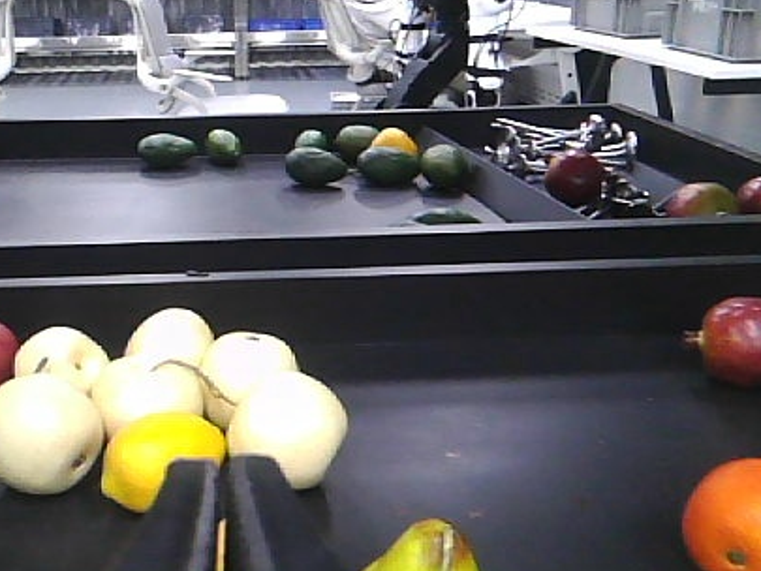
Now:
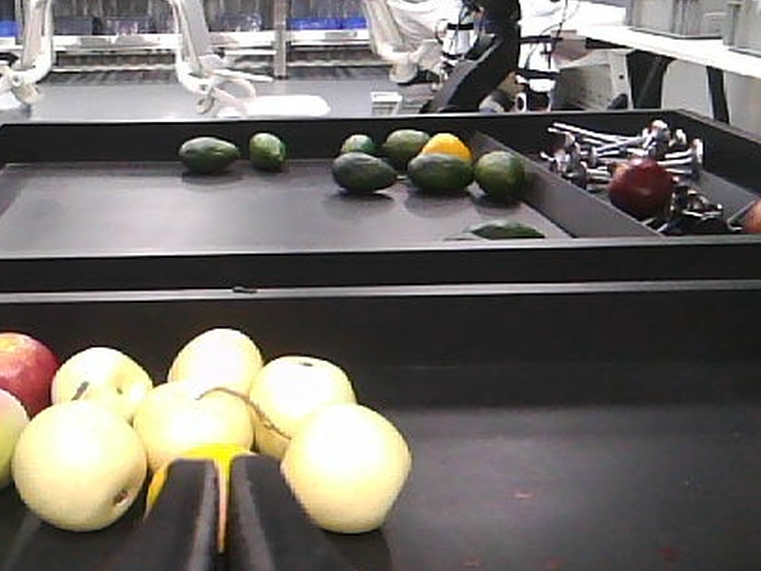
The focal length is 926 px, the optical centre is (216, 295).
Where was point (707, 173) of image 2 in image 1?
[640, 164]
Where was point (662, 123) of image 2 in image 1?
[598, 117]
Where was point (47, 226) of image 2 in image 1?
[10, 218]
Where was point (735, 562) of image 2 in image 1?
[640, 507]
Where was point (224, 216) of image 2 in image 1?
[181, 207]
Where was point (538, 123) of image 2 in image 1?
[482, 118]
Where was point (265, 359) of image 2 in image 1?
[215, 335]
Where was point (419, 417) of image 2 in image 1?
[360, 387]
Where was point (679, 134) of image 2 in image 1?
[614, 127]
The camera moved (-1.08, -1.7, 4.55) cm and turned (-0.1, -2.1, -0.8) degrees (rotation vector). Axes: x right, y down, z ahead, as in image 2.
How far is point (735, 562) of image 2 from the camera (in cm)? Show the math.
Same point in image 1: (640, 507)
Lens distortion: small
Corrected for the turn = (640, 507) rotated by (0.1, 2.1, 0.8) degrees = (679, 515)
Disparity in x = 679 - 735 = -56 px
Pixels from centre = 679 - 216 = 463 px
Depth = (focal length · move right - pixels from centre · move ahead) / disparity = (926 · (-1.08) - 463 · 4.55) / (-56) = (-1000.08 - 2106.65) / (-56) = -3106.73 / (-56) = 55.5 cm
